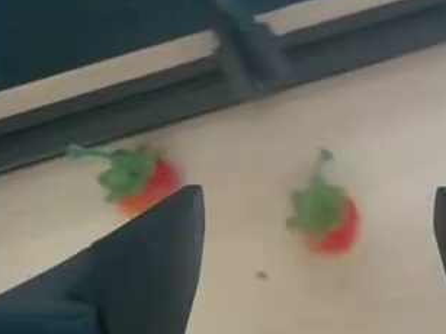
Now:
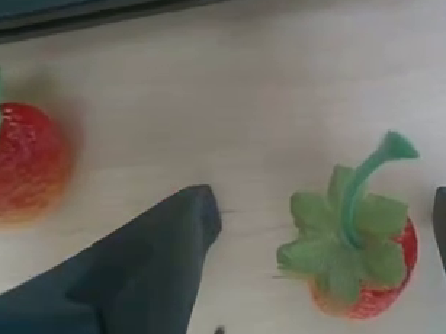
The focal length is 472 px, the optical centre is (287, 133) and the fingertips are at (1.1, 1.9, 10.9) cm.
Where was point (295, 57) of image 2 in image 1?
[290, 124]
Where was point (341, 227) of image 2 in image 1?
[316, 205]
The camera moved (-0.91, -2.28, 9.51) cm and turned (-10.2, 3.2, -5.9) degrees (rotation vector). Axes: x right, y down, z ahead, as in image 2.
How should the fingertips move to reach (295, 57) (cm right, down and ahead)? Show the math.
Match in image 1: (290, 124)
Lens distortion: small, but there's too little parallax to triangulate reliably
Depth by eye: about 9.9 cm
Right of the camera = (x - centre x) * depth / focal length = (295 - 287) * 9.9 / 472 = 0.2 cm
Down from the camera = (y - centre y) * depth / focal length = (57 - 133) * 9.9 / 472 = -1.6 cm
From the fingertips = (right, down, depth) - fingertips = (0.2, -1.6, 9.9) - (1.1, 1.9, 10.9) = (-0.9, -3.5, -1.0) cm
Between the fingers? no
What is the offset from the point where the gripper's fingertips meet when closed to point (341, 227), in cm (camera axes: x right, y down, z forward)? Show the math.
Match in image 1: (316, 205)
Lens distortion: small
Without the rotation = (316, 205) rotated by (10.2, -3.2, 5.9) degrees = (286, 122)
Shift in y = 122 - 227 = -105 px
Pixels from centre = 122 - 133 = -11 px
Depth = (focal length * move down - pixels from centre * move ahead) / shift = (472 * (-2.28) - (-11) * 9.51) / (-105) = (-1076.16 - (-104.61)) / (-105) = -971.55 / (-105) = 9.3 cm
Right of the camera = (x - centre x) * depth / focal length = (341 - 287) * 9.3 / 472 = 1.1 cm
Down from the camera = (y - centre y) * depth / focal length = (227 - 133) * 9.3 / 472 = 1.9 cm
From the fingertips = (right, down, depth) - fingertips = (1.1, 1.9, 9.3) - (1.1, 1.9, 10.9) = (0.0, 0.0, -1.6) cm
Between the fingers? yes
